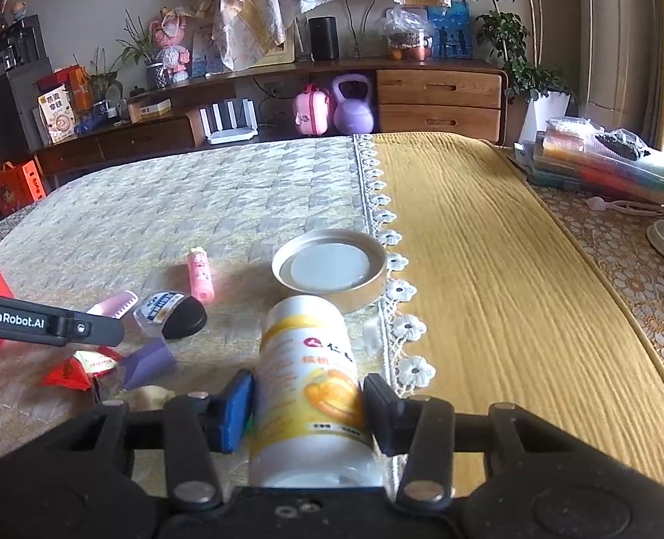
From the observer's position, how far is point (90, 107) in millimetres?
1830

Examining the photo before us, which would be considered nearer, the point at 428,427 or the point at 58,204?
the point at 428,427

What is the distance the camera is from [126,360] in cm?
20.5

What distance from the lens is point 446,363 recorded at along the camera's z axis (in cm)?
20.6

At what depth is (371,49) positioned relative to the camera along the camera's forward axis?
1603mm

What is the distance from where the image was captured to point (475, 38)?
1438mm

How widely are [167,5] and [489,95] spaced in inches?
62.11

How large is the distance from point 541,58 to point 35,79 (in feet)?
8.866

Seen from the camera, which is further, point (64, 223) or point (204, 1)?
point (204, 1)

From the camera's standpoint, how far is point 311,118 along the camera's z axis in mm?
1535

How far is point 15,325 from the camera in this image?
0.411 ft

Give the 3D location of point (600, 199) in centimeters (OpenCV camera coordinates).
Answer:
(29.1, -7.9, 34.4)

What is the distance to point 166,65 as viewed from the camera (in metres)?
1.602

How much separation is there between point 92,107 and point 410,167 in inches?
86.14

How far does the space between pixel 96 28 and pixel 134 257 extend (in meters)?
2.190

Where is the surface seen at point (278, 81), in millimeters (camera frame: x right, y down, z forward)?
(-253, -934, 1756)

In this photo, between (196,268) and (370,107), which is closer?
(196,268)

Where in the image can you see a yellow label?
[306,393]
